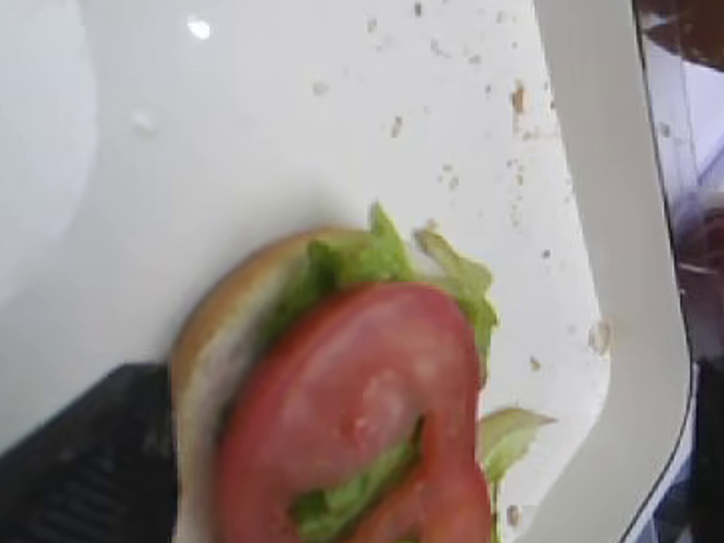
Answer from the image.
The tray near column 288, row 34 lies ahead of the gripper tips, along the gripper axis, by 87 mm.
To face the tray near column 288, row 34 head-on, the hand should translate 28 mm left and 31 mm up.
